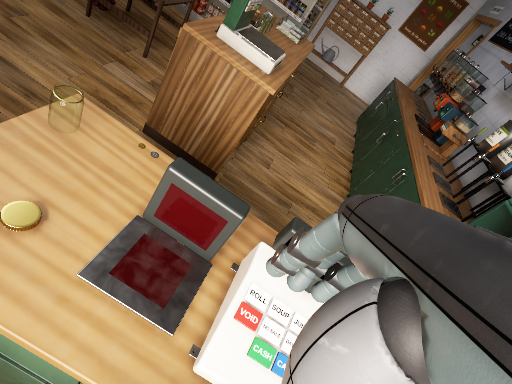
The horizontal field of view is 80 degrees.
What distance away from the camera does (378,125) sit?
3.924 metres

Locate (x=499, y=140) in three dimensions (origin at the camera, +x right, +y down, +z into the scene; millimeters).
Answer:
(1870, -396, 2360)

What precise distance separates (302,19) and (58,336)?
170.43 inches

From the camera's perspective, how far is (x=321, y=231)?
0.160 m

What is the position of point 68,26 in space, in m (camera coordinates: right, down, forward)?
(-1.692, -1.493, 2.772)

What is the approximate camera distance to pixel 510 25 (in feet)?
12.301

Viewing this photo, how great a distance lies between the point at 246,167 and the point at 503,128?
2.049m

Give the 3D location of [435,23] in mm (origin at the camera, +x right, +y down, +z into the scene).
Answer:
(3113, -2922, 5328)

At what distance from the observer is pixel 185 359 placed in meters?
0.676

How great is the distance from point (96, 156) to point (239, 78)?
125.3 centimetres

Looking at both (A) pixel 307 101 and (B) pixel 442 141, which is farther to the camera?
(A) pixel 307 101

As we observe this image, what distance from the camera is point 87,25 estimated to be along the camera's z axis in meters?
2.937

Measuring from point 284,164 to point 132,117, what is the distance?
150.4 cm

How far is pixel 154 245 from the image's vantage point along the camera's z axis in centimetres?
80.3

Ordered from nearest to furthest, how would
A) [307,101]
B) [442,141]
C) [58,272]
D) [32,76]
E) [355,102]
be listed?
1. [58,272]
2. [32,76]
3. [442,141]
4. [307,101]
5. [355,102]

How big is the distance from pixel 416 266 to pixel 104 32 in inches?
144.28

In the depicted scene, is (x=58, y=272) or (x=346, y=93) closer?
(x=58, y=272)

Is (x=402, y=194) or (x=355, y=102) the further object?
(x=355, y=102)

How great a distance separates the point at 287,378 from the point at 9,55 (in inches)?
115.43

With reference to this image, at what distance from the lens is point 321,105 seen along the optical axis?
4889 millimetres

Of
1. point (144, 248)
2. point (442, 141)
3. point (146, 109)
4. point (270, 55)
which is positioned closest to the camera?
point (144, 248)

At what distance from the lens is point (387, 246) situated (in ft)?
0.310

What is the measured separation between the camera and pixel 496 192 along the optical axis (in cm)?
235.1
